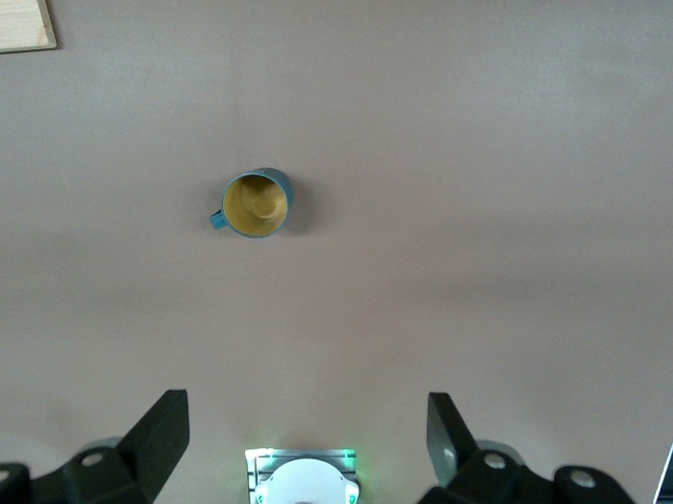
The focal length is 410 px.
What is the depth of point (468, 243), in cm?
61.2
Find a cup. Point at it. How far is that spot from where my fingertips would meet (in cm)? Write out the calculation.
Where the fingertips would meet: pixel (312, 401), depth ≈ 16.4 cm
Cup: pixel (256, 204), depth ≈ 58.8 cm
Ahead = object depth - fingertip depth = 58.8 - 16.4 = 42.4 cm
Right of the fingertips ≈ -10.9 cm
Down from the fingertips ≈ -13.1 cm
Total distance = √(ahead² + right² + down²) = √(42.4² + (-10.9)² + (-13.1)²) = 45.7 cm
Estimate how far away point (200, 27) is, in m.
0.519
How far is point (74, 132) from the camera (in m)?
0.555
